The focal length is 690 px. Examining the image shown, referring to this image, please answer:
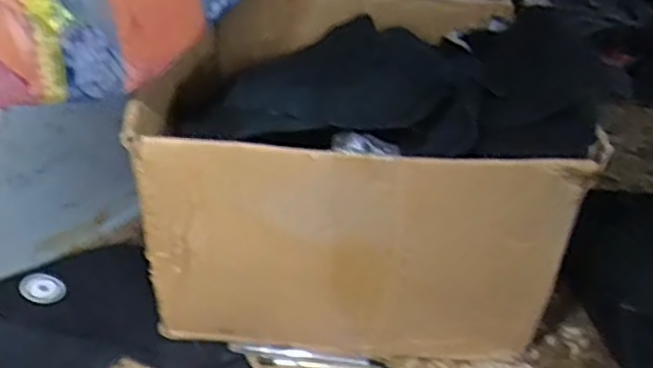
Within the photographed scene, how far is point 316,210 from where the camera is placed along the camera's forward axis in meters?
0.530

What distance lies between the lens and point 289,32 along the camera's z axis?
0.793 meters

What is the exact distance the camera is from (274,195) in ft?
1.713

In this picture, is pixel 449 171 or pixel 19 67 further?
pixel 449 171

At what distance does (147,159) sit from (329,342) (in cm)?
24.9

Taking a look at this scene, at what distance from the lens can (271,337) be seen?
634 mm

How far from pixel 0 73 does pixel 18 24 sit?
34 millimetres

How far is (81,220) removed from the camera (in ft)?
2.465

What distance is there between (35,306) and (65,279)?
0.052 m

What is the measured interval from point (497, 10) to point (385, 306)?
37.9cm

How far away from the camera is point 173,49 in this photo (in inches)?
21.33

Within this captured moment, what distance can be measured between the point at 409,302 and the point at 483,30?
1.132 feet

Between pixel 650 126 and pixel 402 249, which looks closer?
pixel 402 249

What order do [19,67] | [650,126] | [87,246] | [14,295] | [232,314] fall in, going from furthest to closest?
[650,126] > [87,246] > [14,295] > [232,314] > [19,67]

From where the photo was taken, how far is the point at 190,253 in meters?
0.561

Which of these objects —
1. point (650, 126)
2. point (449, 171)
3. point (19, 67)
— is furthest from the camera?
point (650, 126)

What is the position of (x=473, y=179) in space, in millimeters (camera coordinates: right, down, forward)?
(105, -3, 505)

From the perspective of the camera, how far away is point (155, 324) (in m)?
0.664

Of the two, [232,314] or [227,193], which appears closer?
[227,193]

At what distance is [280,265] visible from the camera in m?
0.568

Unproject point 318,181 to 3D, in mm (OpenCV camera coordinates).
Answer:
(-7, -1, 513)

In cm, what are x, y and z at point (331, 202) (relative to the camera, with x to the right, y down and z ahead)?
(0.3, 1.4, 52.4)

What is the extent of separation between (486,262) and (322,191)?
153 mm
